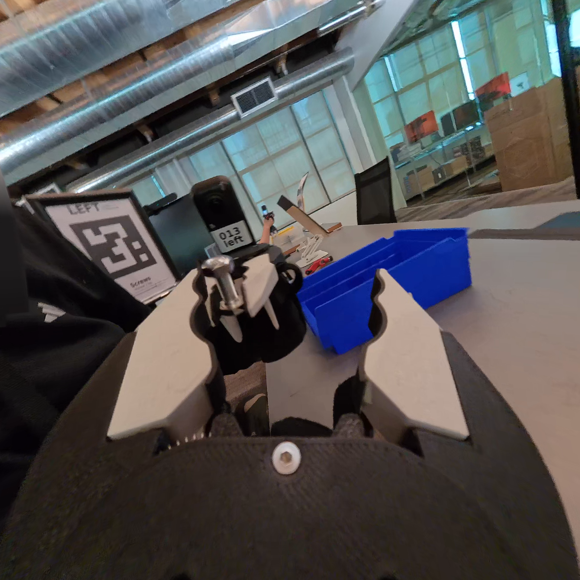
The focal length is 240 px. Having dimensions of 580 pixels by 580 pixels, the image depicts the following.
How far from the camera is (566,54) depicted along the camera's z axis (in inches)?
46.01

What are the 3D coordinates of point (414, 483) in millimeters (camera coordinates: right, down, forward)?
(24, 37, 46)

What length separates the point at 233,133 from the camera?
4.690 m

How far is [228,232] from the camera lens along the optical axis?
0.278 m

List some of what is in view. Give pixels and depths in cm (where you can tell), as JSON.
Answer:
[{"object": "framed sign", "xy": [110, 244], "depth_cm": 62.9}, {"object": "blue bin", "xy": [408, 282]}, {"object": "bolt", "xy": [224, 282], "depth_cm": 15.4}]

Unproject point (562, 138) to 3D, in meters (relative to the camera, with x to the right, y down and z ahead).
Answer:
(2.626, -1.458, 2.347)

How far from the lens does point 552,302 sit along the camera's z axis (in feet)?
1.027

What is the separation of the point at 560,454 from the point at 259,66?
4884mm

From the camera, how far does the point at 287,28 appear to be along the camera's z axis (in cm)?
278.1

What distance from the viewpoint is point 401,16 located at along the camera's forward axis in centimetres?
302.7

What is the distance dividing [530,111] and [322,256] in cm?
288.9

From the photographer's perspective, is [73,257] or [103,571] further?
[73,257]

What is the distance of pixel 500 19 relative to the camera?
3971 mm

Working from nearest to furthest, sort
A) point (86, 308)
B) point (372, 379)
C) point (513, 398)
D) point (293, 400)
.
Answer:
point (372, 379)
point (513, 398)
point (86, 308)
point (293, 400)

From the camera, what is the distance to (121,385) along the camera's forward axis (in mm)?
67

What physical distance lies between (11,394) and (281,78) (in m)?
5.445

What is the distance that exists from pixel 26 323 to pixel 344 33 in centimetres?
571.3

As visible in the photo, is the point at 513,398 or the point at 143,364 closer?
the point at 143,364
